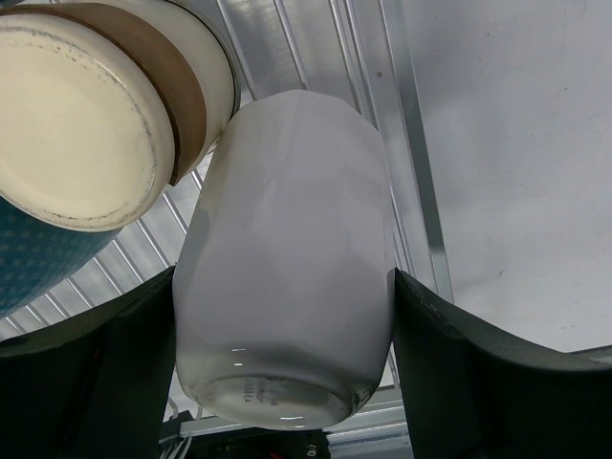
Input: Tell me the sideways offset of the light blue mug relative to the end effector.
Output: left 4.0 inches
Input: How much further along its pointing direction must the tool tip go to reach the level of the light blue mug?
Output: ~0.3 inches
